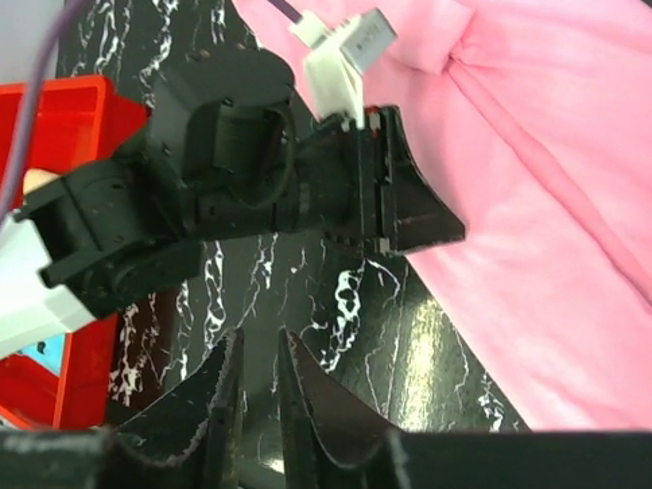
(1) In this image, how far are the gripper's fingertips from the pink cloth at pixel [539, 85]?
Solution: Approximately 13.5 in.
